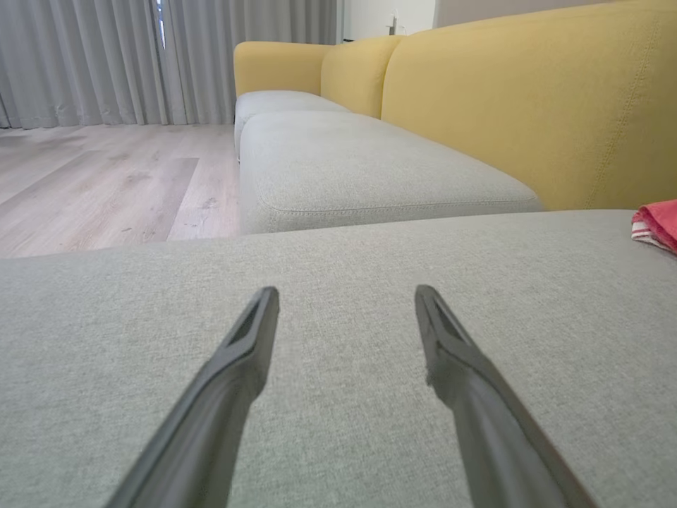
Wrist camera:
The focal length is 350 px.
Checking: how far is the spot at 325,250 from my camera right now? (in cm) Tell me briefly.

Relative to the camera, the spot at 325,250 sits at a depth of 30.8 centimetres.

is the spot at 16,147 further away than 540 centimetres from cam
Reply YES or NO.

NO.

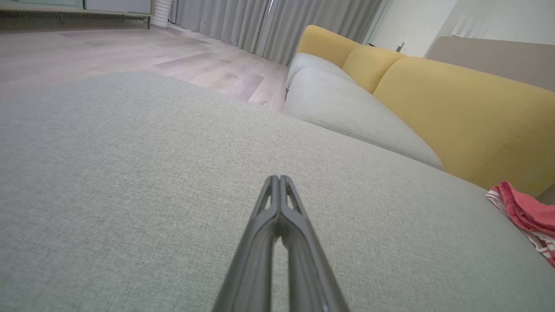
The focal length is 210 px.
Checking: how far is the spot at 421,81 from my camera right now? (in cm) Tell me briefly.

Relative to the camera, the spot at 421,81 sits at a depth of 108.9 centimetres.

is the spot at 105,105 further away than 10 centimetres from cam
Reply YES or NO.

YES.

